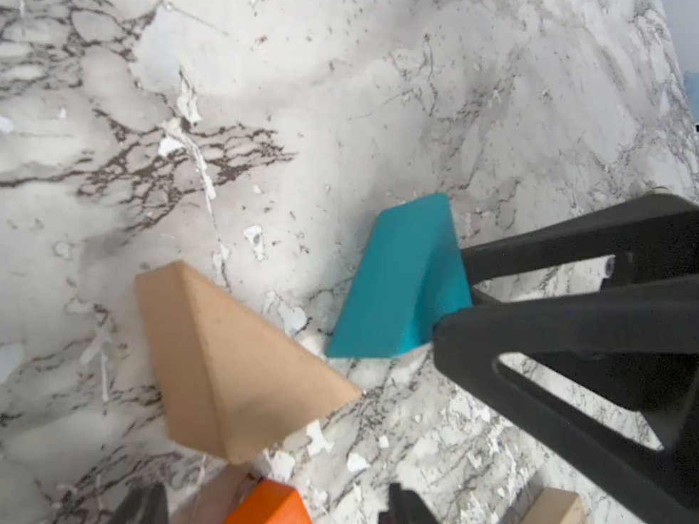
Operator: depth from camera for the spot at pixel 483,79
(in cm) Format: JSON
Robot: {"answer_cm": 25.7}
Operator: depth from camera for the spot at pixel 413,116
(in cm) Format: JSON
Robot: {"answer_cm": 20.9}
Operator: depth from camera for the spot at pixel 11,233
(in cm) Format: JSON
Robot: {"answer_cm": 9.4}
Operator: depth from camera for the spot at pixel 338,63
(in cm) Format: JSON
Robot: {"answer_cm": 17.9}
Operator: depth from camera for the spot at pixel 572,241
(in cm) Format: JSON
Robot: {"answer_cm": 15.9}
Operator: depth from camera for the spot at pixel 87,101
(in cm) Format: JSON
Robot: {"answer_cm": 10.9}
